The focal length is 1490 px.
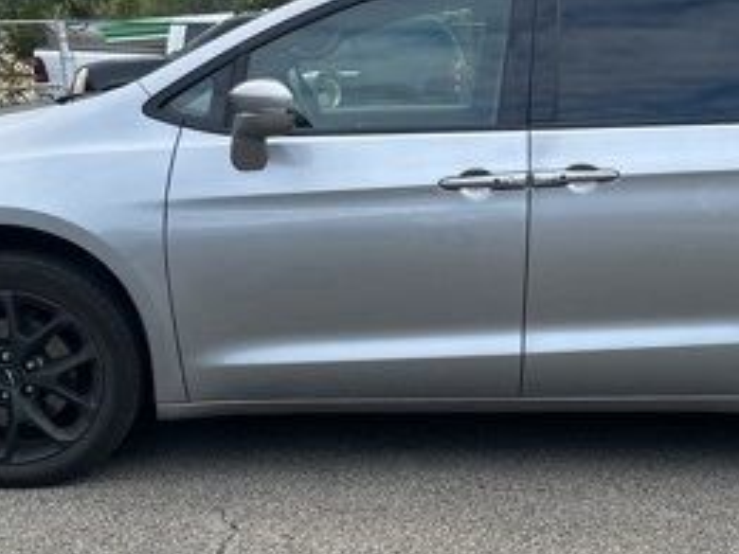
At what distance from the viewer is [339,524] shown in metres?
4.64

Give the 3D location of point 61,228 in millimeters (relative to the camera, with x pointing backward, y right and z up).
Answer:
(-4854, -968, 151)

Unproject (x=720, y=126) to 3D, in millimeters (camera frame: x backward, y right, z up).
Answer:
(-4820, 1149, 495)

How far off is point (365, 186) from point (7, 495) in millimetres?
1536

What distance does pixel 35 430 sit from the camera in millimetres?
5007

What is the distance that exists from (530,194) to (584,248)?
0.81 feet

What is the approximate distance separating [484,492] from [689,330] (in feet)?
2.83

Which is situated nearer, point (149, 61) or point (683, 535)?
point (683, 535)

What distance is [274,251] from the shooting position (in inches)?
191

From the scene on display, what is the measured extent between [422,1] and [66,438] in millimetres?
1843

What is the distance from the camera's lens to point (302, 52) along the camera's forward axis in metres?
4.97

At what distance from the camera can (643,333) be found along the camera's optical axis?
4.85 meters

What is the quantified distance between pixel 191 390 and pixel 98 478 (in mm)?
469

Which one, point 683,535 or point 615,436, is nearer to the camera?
point 683,535

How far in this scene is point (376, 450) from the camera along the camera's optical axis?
5.38 m

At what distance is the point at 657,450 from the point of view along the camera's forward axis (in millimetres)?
5346

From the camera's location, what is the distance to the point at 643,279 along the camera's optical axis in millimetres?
4807

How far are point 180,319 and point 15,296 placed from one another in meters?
0.53

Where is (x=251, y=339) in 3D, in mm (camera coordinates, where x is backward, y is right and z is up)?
(-4903, -378, -204)

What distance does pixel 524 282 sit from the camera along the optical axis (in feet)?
15.8

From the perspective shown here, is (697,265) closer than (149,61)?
Yes
